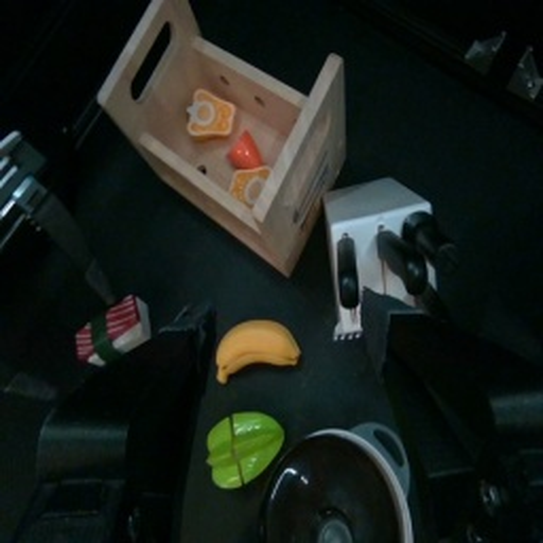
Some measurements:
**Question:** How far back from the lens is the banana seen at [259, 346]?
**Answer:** roughly 33.5 cm

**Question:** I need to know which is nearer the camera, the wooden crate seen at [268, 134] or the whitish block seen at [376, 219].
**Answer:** the whitish block

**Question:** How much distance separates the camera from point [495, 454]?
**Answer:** roughly 7.1 cm

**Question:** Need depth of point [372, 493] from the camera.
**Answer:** roughly 24.8 cm

